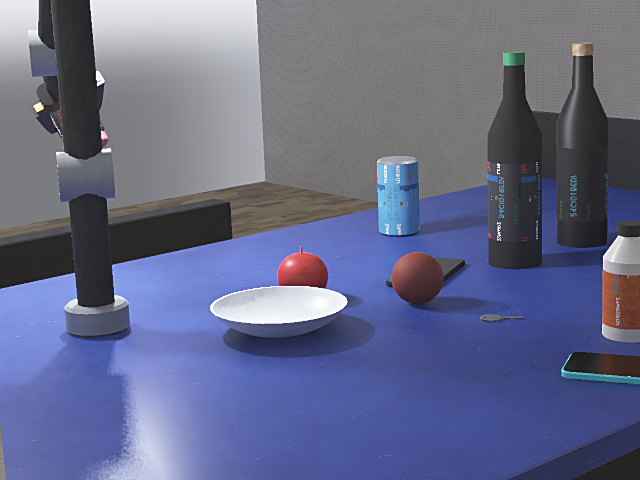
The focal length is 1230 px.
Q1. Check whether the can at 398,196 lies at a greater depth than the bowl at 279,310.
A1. Yes.

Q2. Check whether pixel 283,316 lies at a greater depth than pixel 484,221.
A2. No.

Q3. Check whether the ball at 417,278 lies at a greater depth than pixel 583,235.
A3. No.

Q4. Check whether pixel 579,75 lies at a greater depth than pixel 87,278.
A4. Yes.

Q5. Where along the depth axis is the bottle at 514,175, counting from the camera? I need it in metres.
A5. 1.70 metres.

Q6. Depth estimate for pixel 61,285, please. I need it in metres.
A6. 1.75 metres.

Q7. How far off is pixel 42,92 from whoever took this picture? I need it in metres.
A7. 1.72 metres.

